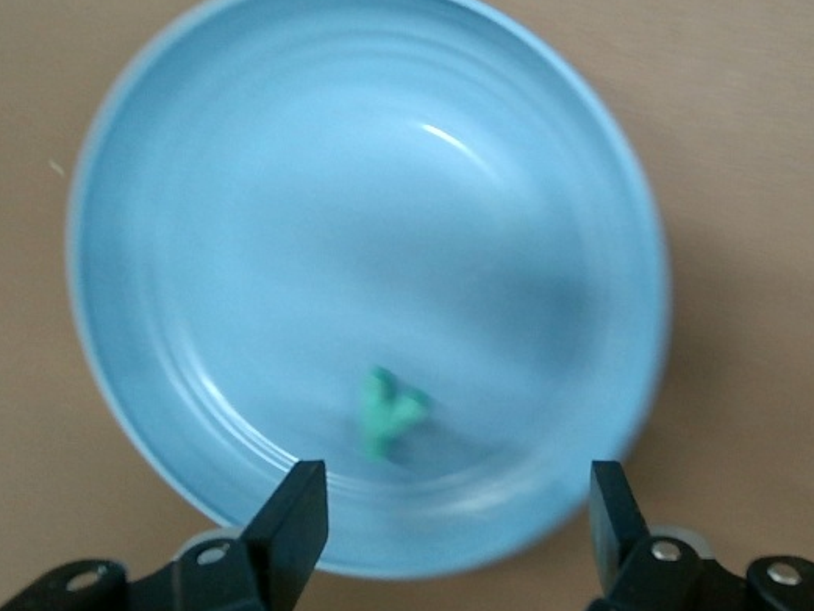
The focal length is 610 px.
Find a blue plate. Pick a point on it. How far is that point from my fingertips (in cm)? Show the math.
Where the fingertips would meet: pixel (457, 485), depth ≈ 16.4 cm
Blue plate: pixel (303, 157), depth ≈ 20.7 cm
Ahead = object depth - fingertip depth = 20.7 - 16.4 = 4.3 cm
Right of the fingertips ≈ -5.5 cm
Down from the fingertips ≈ -9.6 cm
Distance = sqrt(ahead^2 + right^2 + down^2) = sqrt(4.3^2 + (-5.5)^2 + (-9.6)^2) = 11.9 cm
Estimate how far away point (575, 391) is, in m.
0.202
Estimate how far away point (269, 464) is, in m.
0.224
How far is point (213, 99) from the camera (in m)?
0.201
